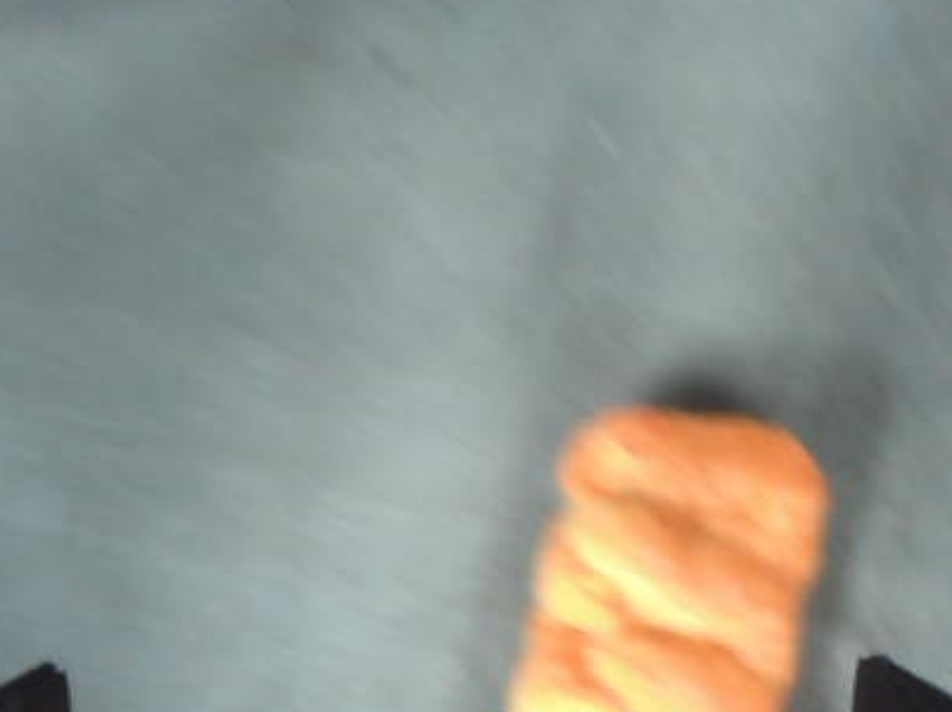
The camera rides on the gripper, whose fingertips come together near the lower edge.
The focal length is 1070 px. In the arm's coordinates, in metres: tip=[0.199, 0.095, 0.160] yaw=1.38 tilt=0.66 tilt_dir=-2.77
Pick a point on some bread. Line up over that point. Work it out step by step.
Bread: at (661, 668)
Spot straight below the gripper: (655, 666)
Error right in the image: about 0.001 m
Error up in the image: about -0.001 m
Image right, in the arm's axes = (cos(yaw), sin(yaw)) = (cos(1.38), sin(1.38)) = (0.190, 0.982)
Image up, in the arm's axes = (-sin(yaw), cos(yaw)) = (-0.982, 0.190)
Move = error right * image right + error up * image up = 0.001 * (0.190, 0.982) + (-0.001) * (-0.982, 0.190) = (0.001, 0.001) m
Target = tip + move = (0.199, 0.095) + (0.001, 0.001) = (0.200, 0.096) m
Distance to move = sqrt(0.001^2 + 0.001^2) = 0.001 m
Already lined up (within 0.02 m)? 0.001 < 0.02, so yes
